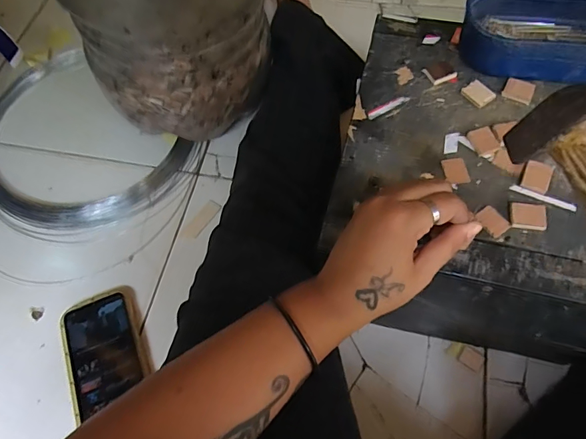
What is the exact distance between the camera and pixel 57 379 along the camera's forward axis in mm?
492

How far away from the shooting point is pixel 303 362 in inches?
10.49

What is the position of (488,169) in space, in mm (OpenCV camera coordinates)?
(163, -41, 351)

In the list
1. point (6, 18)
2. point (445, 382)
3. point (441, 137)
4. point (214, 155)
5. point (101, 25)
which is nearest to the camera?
point (441, 137)

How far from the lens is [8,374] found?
1.617 feet

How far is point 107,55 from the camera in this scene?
1.563 feet

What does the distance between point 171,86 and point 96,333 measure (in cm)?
30.5

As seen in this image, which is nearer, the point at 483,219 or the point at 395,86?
the point at 483,219

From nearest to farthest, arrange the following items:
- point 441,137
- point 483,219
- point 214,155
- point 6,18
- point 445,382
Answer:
point 483,219
point 441,137
point 445,382
point 214,155
point 6,18

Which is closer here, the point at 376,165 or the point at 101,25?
the point at 376,165

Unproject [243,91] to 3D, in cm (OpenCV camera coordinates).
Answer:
(-6.5, -16.8, 55.4)

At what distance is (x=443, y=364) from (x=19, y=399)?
0.482 meters

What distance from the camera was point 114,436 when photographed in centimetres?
22.9

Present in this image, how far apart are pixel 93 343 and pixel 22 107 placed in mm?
416

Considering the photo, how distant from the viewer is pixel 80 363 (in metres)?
0.479

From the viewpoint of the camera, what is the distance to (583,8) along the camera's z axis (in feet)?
1.287

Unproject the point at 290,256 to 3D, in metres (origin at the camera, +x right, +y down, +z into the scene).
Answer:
(-0.002, 0.036, 0.415)

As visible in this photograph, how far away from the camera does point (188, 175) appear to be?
610mm

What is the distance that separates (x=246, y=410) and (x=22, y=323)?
1.334 ft

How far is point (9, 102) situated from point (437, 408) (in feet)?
2.447

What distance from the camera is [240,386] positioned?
250 millimetres

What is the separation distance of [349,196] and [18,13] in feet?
2.693

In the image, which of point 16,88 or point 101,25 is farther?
point 16,88
